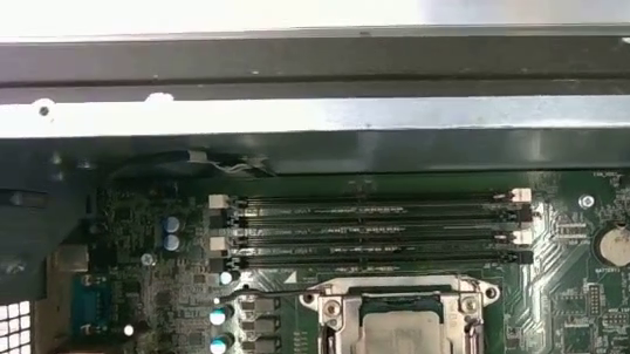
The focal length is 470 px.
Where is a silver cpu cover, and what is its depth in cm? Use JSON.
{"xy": [381, 322], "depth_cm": 23.1}
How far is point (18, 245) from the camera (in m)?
0.164
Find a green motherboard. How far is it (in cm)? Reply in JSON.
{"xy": [570, 246], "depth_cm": 24.2}
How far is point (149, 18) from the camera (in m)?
0.265
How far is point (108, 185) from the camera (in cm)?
23.8
